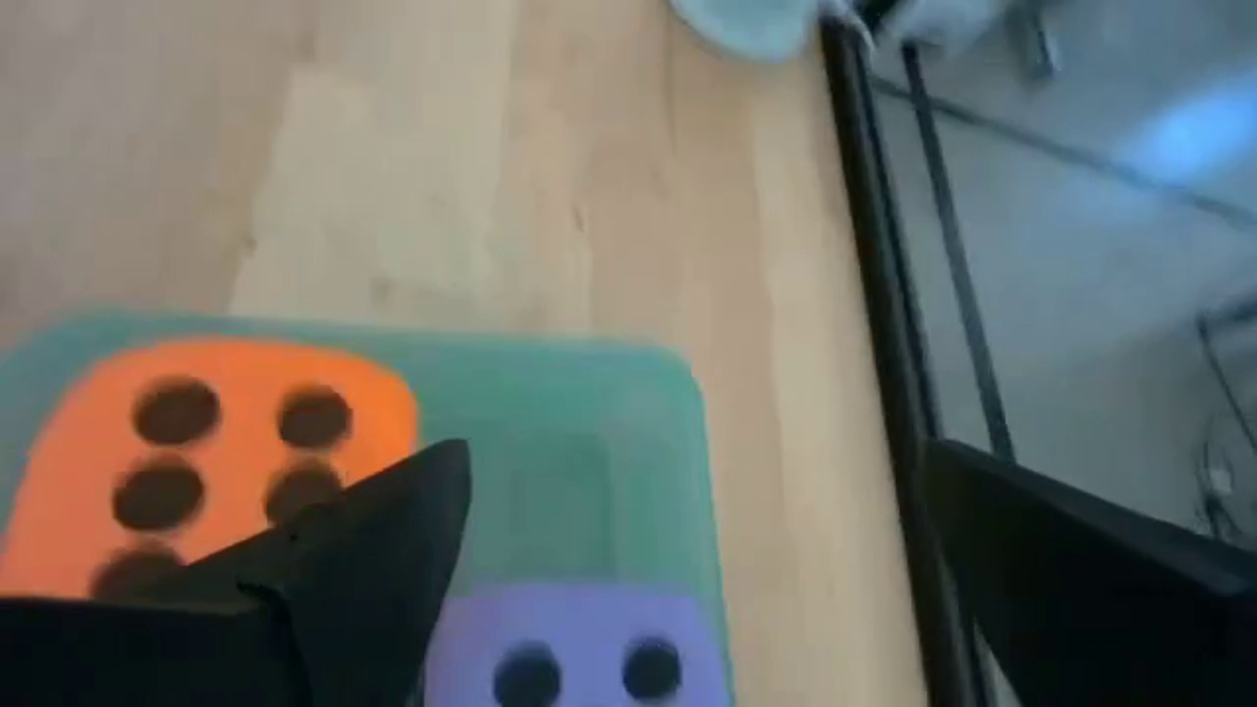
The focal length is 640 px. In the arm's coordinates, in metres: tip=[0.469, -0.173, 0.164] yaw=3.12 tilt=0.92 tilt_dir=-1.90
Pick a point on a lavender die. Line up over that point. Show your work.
Lavender die: pixel (570, 664)
Spot straight below the gripper: (515, 590)
Error right in the picture ≈ -0.001 m
Error up in the picture ≈ -0.027 m
Picture right, in the arm's axes = (cos(yaw), sin(yaw)) = (cos(3.12), sin(3.12)) = (-1.000, 0.022)
Picture up, in the arm's axes = (-sin(yaw), cos(yaw)) = (-0.022, -1.000)
Move = error right × picture right + error up × picture up = -0.001 × (-1.000, 0.022) + (-0.027) × (-0.022, -1.000) = (0.002, 0.027) m
New position = tip + move = (0.469, -0.173) + (0.002, 0.027) = (0.471, -0.146) m
Distance to move = √(0.002² + 0.027²) = 0.027 m
Lined up before the move (within 0.02 m)? 0.027 ≥ 0.02, so no
